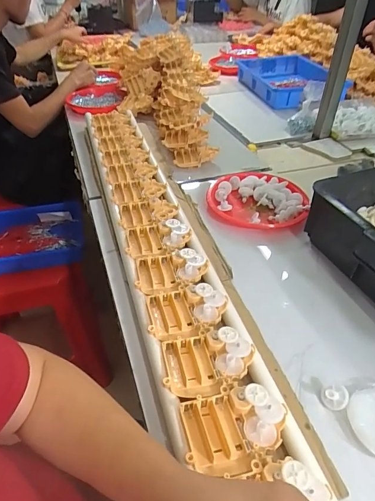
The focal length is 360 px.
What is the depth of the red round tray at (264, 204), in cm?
68.3
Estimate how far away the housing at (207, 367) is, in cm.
40.0
